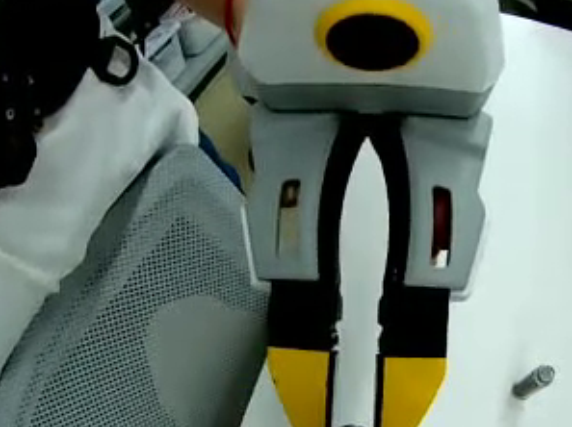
(1) What's the camera's distance to the spot at x=341, y=404?
Solution: I'd say 28.5 centimeters.
(2) Guess how far the spot at x=472, y=387 is from the lens.
Solution: About 26.8 centimeters.
(3) Based on this photo, what's the distance between the spot at x=330, y=424 and the spot at x=472, y=387?
Solution: Roughly 20.7 centimeters.
(4) From where this photo was taken, how far away is the spot at x=226, y=337?
Solution: Estimated at 34.2 centimeters.
(5) Does the camera see the spot at x=513, y=202 from a shorter distance than the spot at x=565, y=376? Return a boolean.
Solution: False
(6) What's the camera's distance to the spot at x=451, y=402?
Solution: Its depth is about 26.6 centimeters.
(7) Where along the depth axis is the spot at x=330, y=424, counting from the camera?
Solution: I'd estimate 12.0 centimeters.
(8) Distance, the spot at x=513, y=202 to the spot at x=226, y=337?
Solution: Roughly 30.3 centimeters.
